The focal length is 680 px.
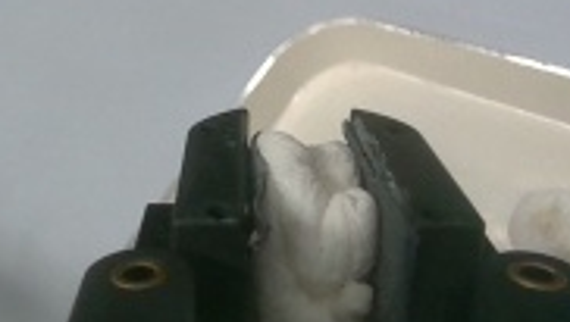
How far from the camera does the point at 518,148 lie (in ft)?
0.730

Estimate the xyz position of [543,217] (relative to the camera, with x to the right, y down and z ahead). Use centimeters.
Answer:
(7.3, 1.6, 20.0)

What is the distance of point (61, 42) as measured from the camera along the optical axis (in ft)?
1.181

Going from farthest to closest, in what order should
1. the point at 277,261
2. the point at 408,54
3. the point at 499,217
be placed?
1. the point at 408,54
2. the point at 499,217
3. the point at 277,261

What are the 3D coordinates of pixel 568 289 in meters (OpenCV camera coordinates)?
(0.029, 0.013, 0.072)

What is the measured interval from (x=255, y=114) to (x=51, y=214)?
0.345 feet

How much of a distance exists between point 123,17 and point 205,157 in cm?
27.5

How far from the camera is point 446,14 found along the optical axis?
0.871ft

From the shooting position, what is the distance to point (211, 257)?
7.8 cm

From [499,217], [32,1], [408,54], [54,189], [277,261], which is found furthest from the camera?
[32,1]

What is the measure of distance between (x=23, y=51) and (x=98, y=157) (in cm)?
11.2

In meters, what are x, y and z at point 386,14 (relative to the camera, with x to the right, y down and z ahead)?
(0.041, -0.060, 0.278)

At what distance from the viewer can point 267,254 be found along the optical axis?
0.090 meters

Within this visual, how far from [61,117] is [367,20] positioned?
0.527ft

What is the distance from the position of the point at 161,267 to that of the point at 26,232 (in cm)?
24.3

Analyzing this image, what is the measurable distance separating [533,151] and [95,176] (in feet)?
0.581

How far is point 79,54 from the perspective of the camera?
34.7cm

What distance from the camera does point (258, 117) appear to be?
0.857 ft

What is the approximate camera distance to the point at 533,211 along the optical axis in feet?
0.666

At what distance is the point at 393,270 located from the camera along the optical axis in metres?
0.083

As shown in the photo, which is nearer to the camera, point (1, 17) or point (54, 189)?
point (54, 189)

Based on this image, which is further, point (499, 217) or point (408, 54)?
point (408, 54)

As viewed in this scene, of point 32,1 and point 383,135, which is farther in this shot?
point 32,1
